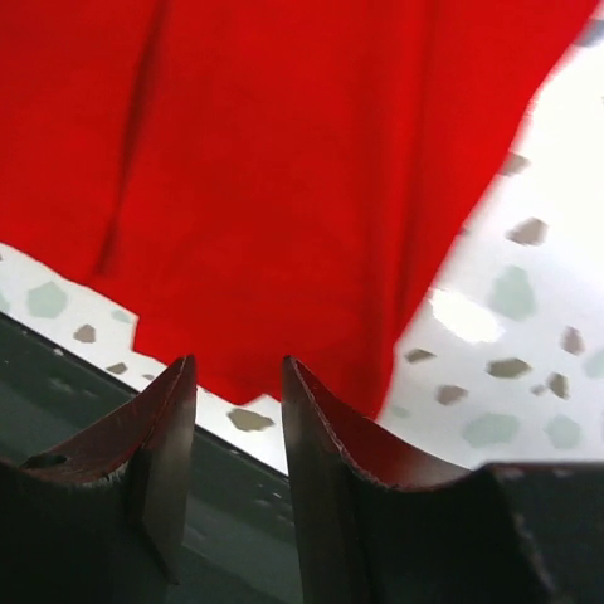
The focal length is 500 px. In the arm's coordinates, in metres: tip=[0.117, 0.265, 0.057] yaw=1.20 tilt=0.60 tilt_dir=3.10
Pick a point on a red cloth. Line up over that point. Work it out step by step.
Red cloth: at (261, 173)
Going straight down, the gripper lands at: (264, 320)
Offset right in the picture ~ -0.001 m
Offset up in the picture ~ 0.054 m
Picture right, in the arm's axes = (cos(yaw), sin(yaw)) = (cos(1.20), sin(1.20)) = (0.362, 0.932)
Picture up, in the arm's axes = (-sin(yaw), cos(yaw)) = (-0.932, 0.362)
Move = offset right * picture right + offset up * picture up = -0.001 * (0.362, 0.932) + 0.054 * (-0.932, 0.362) = (-0.051, 0.019) m
New position = tip + move = (0.117, 0.265) + (-0.051, 0.019) = (0.066, 0.284) m
Length of the move = sqrt((-0.051)**2 + 0.019**2) = 0.054 m
Already lined up (within 0.02 m)? 0.054 >= 0.02, so no
